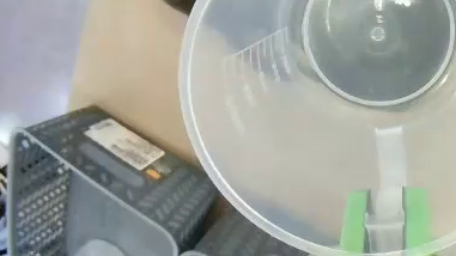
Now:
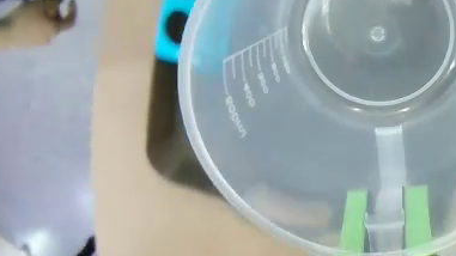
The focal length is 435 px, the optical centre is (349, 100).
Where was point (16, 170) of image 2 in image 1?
[0, 46]
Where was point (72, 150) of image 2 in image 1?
[61, 34]
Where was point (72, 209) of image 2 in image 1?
[46, 95]
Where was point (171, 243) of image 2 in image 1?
[148, 76]
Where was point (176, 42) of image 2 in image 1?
out of view
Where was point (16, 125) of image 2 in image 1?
[11, 1]
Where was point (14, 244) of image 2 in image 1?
out of view
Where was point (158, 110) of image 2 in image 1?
out of view
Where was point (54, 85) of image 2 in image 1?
out of view
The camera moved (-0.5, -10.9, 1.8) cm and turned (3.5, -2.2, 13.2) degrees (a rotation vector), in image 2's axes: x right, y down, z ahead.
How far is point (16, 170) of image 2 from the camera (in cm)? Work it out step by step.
In image 1: (0, 46)
Lens distortion: too large to triangulate
Depth ≈ 157.2 cm
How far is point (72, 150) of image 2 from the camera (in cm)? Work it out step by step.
In image 1: (61, 34)
Lens distortion: too large to triangulate
Depth ≈ 149.3 cm
